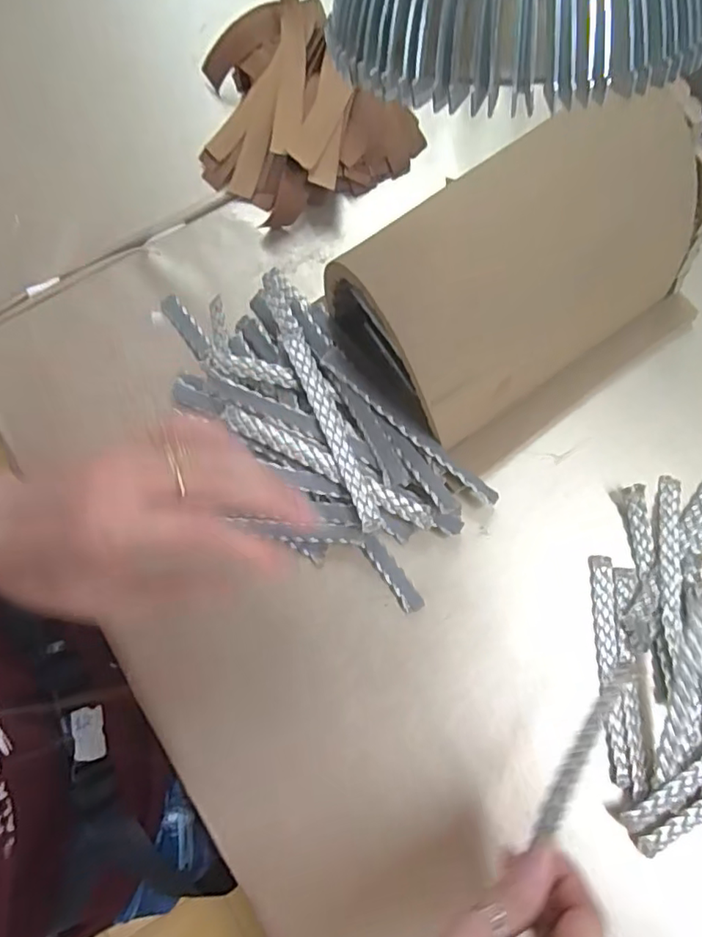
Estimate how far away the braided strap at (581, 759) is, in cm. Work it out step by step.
Opposite edges: (628, 660), (534, 845)
True size ≈ 10.5 cm
Apparent size = sqrt((628 - 534)^2 + (845 - 660)^2) = 208 px
Focal length ≈ 560 px
Distance from the camera = focal length * true size / apparent size = 560 * 10.5 / 208 = 28.3 cm
